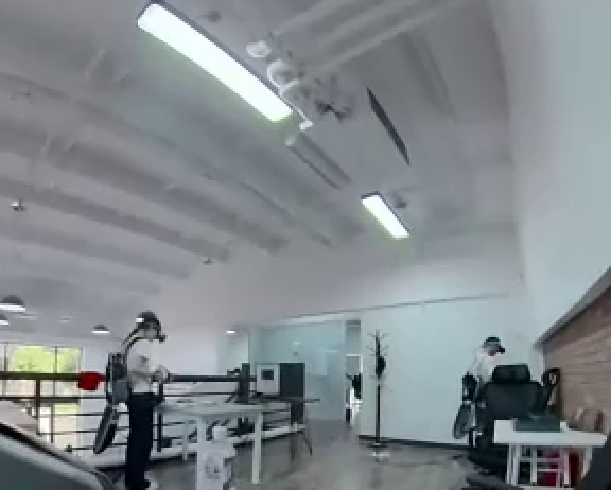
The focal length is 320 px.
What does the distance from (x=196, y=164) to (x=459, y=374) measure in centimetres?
441.3

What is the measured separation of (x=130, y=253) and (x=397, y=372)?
5.09 meters

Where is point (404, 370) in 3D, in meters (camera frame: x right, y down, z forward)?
(1.564, 1.802, 4.681)

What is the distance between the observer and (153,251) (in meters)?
5.73

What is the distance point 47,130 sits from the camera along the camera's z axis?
9.556ft

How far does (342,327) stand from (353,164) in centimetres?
325.4

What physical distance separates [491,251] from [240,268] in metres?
4.47

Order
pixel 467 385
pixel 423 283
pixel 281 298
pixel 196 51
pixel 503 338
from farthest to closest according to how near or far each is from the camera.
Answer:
pixel 281 298
pixel 423 283
pixel 503 338
pixel 467 385
pixel 196 51

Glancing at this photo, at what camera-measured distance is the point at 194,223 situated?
537.4 cm

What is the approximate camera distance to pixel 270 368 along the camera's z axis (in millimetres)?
4059

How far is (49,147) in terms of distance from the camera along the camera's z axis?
311.0 cm

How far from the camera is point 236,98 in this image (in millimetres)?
2986

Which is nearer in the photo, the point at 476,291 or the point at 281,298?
the point at 476,291

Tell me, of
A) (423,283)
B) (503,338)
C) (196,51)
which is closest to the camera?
(196,51)

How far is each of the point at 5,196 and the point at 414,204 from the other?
5.59m

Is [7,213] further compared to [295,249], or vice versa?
[295,249]

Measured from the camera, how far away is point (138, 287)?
5689 millimetres

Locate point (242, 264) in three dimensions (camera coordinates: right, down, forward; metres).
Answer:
(-1.277, 0.370, 6.638)

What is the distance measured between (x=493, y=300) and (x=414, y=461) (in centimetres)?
243.3

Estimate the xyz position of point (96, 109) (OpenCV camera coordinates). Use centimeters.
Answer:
(-184.9, -141.3, 266.4)

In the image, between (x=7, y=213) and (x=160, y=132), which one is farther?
(x=7, y=213)

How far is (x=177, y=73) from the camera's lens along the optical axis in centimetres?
258.6

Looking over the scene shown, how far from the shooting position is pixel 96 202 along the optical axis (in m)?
4.36
